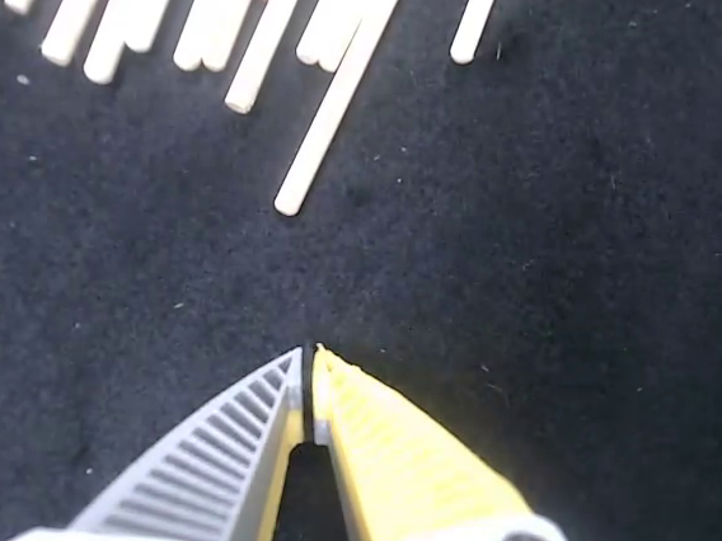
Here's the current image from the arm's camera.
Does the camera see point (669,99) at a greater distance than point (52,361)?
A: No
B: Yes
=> B
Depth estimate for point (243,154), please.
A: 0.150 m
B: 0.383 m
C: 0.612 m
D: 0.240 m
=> A
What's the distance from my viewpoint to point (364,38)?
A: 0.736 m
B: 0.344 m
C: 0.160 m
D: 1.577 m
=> C
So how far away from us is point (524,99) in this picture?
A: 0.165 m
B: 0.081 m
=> A
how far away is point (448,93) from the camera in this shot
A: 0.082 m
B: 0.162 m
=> B
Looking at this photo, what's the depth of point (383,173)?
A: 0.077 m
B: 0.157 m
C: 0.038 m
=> B
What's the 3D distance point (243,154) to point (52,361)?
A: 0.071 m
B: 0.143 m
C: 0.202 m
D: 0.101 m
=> A
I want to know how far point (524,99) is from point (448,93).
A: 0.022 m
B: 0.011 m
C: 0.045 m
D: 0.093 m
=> A
